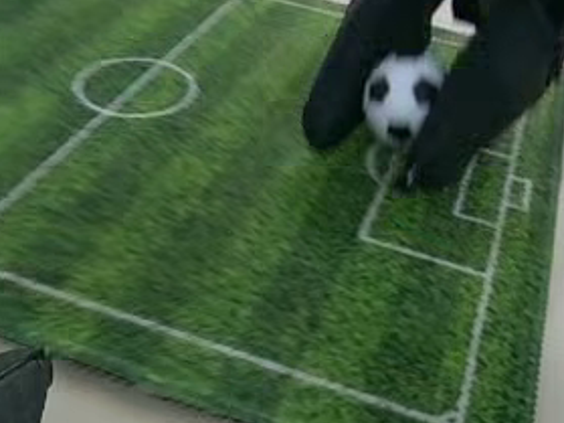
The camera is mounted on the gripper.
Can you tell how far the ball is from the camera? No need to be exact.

196mm from the camera.

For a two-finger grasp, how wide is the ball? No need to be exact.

Maybe 18mm.

